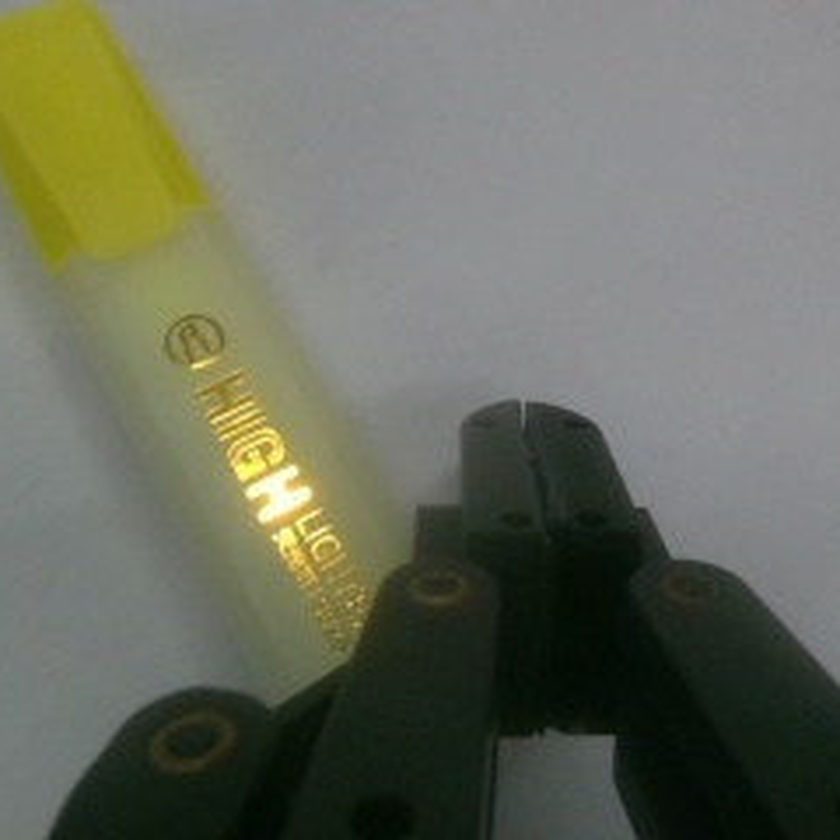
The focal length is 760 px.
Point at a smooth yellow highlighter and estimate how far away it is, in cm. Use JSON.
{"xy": [285, 512], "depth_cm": 10.7}
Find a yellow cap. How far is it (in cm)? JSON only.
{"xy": [89, 162], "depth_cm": 11.1}
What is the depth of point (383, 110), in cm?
13.1
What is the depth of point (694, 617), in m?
0.07
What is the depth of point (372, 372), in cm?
11.7
